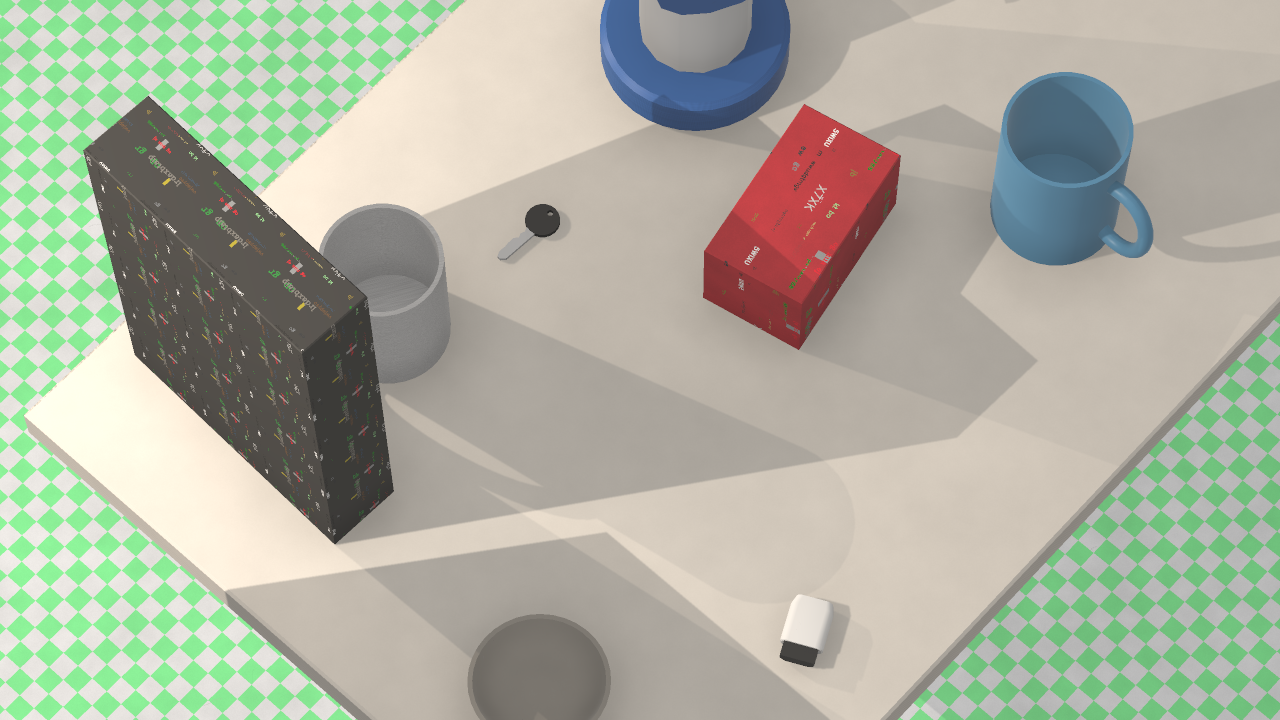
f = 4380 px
In the actual world, the spot at (102, 197) is how far from the key at (534, 227)? Answer in a sentence.
=> They're about 35 centimetres apart.
Tell me the distance from the viewpoint to the mug at (395, 284). Answer in a sentence.
=> It's about 281 centimetres away.
Let me check the distance from the bowl at (539, 672) to the spot at (735, 430). Tell me briefly.
=> 21 centimetres
What's the camera's distance to the spot at (102, 197)? Answer in a sentence.
=> It's roughly 258 centimetres from the lens.
Report the depth value at the spot at (747, 416). Answer in a sentence.
=> Its depth is about 277 centimetres.
From the camera, how far is the spot at (735, 430)? Answer in a sentence.
=> I'd say 277 centimetres.
how far is the mug at (395, 284) from the spot at (137, 285) in real life
Answer in a sentence.
=> They're about 21 centimetres apart.
how much behind the key at (534, 227) is the spot at (119, 694)
Tell me briefly.
=> Close to 66 centimetres.
